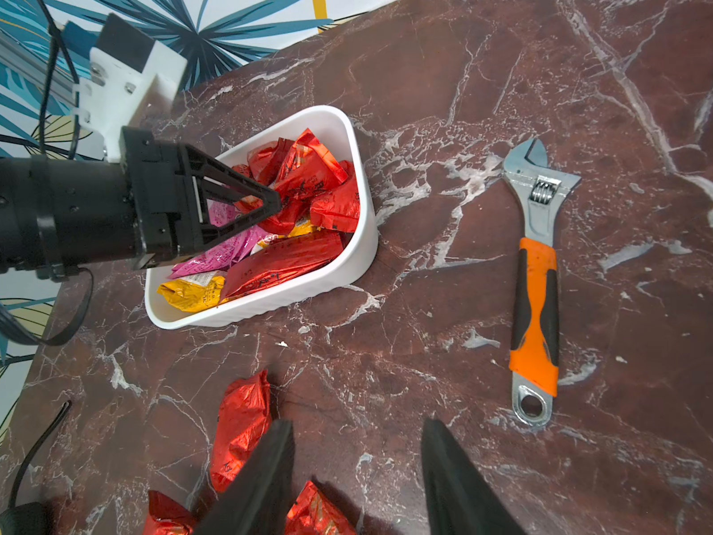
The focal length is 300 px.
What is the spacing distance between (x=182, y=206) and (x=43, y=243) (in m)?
0.066

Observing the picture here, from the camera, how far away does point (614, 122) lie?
0.782 feet

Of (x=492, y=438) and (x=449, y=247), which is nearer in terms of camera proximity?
(x=492, y=438)

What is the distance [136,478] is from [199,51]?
1.889 feet

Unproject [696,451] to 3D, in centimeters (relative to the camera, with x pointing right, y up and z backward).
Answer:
(19.1, -9.6, -17.1)

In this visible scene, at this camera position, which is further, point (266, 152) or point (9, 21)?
point (9, 21)

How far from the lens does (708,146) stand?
21.0 cm

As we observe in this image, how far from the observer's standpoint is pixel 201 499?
0.284 meters

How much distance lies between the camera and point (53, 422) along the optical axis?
1.285ft

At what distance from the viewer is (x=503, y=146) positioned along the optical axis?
26.9cm

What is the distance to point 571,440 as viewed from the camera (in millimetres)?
193

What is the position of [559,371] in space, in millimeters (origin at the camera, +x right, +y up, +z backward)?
(138, -66, -206)

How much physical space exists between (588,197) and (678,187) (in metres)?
0.051

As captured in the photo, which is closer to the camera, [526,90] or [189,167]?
[189,167]

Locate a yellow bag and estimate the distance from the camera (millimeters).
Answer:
(192, 291), 298 millimeters

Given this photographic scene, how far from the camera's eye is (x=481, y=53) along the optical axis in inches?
12.12

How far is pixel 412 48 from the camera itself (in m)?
0.347

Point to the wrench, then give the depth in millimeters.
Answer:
(533, 297), 213 millimeters

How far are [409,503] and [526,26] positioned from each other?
0.410m
